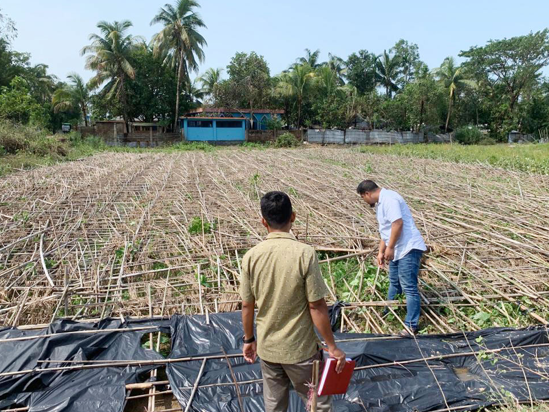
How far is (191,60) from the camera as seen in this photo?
28.2 metres

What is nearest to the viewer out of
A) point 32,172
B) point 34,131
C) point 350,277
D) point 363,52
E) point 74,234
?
point 350,277

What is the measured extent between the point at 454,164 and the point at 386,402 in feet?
39.1

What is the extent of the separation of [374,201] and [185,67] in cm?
2779

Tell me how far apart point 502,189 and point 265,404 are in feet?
27.2

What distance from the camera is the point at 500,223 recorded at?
242 inches

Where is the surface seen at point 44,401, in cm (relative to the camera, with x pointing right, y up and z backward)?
(-151, -129, -259)

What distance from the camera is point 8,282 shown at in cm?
430

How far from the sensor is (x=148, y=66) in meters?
27.4

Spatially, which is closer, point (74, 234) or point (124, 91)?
point (74, 234)

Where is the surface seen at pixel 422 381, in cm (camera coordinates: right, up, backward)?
(106, -127, -278)

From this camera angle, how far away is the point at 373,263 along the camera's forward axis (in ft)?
15.7

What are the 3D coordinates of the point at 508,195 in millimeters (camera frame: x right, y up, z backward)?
(4774, 217, -7857)

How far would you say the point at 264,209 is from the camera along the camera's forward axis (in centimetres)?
199

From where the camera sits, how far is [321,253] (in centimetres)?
522

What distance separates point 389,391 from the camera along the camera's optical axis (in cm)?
271

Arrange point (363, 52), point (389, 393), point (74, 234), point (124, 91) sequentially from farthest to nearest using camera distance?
point (363, 52) → point (124, 91) → point (74, 234) → point (389, 393)

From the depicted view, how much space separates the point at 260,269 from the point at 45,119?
28.2 metres

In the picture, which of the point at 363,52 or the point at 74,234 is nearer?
the point at 74,234

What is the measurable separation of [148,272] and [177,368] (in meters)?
1.81

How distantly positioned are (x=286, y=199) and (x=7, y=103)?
17.3 meters

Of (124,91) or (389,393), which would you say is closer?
(389,393)

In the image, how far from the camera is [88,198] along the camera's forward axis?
799 centimetres
